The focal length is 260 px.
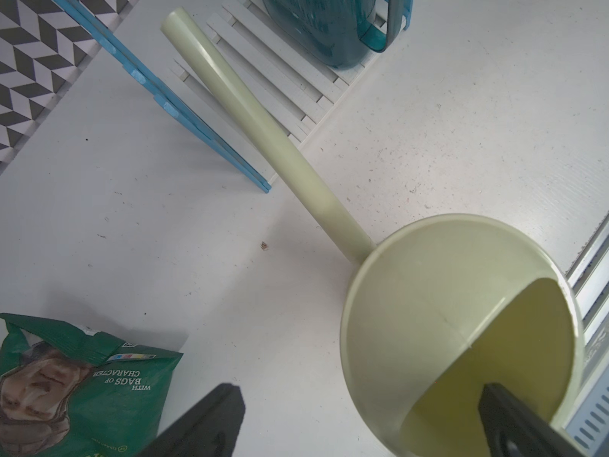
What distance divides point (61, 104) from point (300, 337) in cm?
49.0

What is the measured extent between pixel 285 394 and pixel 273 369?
0.03 m

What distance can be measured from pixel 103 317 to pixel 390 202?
42.4 centimetres

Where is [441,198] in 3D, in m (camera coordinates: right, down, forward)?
(0.180, -0.036, 0.312)

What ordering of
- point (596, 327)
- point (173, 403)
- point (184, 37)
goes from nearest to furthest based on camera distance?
point (184, 37) → point (596, 327) → point (173, 403)

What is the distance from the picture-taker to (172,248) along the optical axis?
1.267 feet

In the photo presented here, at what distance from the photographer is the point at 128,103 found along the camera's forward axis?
43.4cm

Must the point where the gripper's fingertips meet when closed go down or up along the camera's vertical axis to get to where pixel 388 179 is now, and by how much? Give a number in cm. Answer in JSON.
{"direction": "up", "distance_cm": 11.6}

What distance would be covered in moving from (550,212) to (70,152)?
67.5cm

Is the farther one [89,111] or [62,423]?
[89,111]

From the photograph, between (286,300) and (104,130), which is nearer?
(286,300)

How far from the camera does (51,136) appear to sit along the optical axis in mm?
455

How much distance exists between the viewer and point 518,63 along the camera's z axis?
311 millimetres

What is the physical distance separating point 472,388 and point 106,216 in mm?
480

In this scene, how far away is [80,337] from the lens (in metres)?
0.33

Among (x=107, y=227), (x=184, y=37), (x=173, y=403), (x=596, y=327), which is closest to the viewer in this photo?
(x=184, y=37)

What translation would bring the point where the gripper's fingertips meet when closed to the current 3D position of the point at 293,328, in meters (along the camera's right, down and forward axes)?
(-0.026, 0.069, 0.244)

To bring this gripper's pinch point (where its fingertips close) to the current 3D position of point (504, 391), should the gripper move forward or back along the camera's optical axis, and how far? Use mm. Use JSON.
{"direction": "back", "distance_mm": 20}

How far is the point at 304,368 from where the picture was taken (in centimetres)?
32.7

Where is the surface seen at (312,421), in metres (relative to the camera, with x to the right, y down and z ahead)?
(0.011, 0.231, 0.317)

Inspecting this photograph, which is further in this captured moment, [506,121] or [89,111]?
[89,111]

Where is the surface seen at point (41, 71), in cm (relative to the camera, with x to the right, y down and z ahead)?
(-37.6, -21.2, 44.8)

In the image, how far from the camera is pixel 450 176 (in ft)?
1.03

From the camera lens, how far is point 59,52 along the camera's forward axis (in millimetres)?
449

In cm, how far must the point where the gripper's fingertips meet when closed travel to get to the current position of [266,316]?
26.7

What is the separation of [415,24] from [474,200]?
24.4 centimetres

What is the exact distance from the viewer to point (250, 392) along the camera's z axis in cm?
33.9
